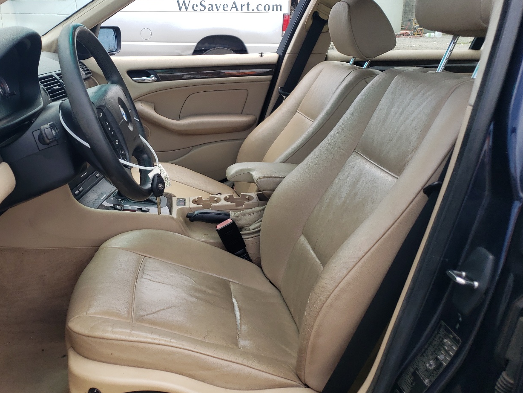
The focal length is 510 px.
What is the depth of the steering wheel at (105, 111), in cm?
105.7
